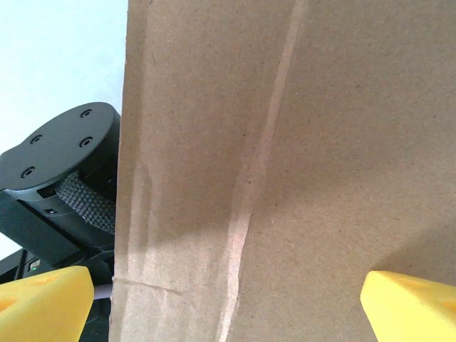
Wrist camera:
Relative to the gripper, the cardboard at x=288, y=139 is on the right.
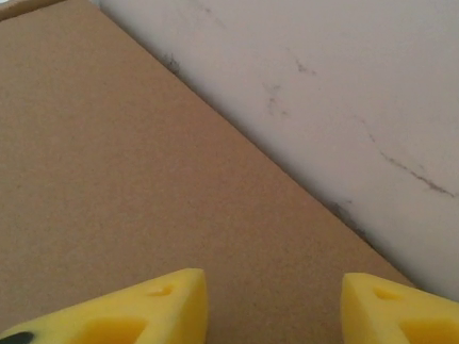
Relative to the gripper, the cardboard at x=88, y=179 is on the left.
